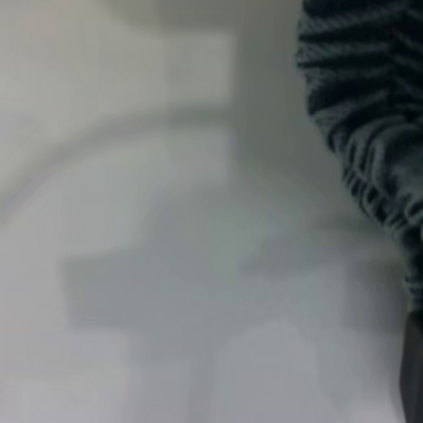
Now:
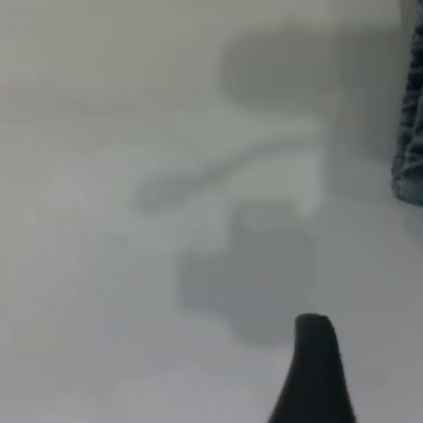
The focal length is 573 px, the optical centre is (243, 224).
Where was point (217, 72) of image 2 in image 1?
out of view
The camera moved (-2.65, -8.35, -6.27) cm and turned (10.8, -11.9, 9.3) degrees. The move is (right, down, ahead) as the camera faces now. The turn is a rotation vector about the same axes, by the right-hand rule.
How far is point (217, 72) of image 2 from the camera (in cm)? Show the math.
Same point in image 1: out of view, so can't triangulate
Depth ~ 18.2 cm
